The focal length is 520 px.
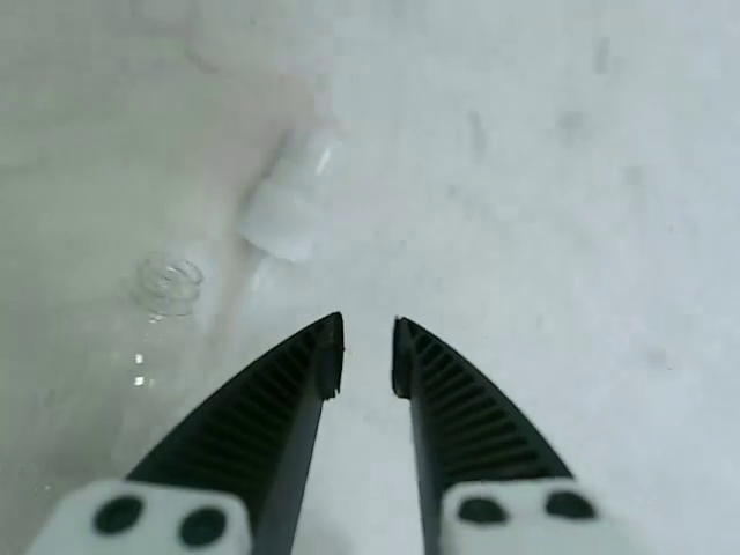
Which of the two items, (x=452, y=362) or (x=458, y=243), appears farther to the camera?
(x=458, y=243)

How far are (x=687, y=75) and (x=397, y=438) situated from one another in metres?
0.157

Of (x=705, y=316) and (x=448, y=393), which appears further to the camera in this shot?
(x=705, y=316)

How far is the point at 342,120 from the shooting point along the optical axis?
0.543ft

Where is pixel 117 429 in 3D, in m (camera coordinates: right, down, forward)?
(-0.099, 0.057, 0.198)

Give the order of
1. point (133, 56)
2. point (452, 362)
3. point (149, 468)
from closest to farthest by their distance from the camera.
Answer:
1. point (149, 468)
2. point (452, 362)
3. point (133, 56)

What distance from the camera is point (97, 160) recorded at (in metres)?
0.170

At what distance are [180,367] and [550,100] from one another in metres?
0.156

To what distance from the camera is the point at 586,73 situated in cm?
16.1

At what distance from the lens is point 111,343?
0.617ft

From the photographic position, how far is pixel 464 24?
0.158m

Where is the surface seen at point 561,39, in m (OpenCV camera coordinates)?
(0.055, -0.072, 0.158)

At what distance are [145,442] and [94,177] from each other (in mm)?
100

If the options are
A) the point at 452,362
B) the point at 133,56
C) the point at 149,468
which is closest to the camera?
the point at 149,468

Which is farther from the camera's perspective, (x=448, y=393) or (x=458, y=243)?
(x=458, y=243)

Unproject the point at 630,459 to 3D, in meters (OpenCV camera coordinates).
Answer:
(0.096, 0.070, 0.200)

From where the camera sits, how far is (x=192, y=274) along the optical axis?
0.180 m

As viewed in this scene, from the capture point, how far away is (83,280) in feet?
0.594

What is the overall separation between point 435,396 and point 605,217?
0.338 ft

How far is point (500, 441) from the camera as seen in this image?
0.093 meters

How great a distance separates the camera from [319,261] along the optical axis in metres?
0.179

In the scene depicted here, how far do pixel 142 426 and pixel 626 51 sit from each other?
8.27 inches

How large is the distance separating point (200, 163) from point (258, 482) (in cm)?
11.8
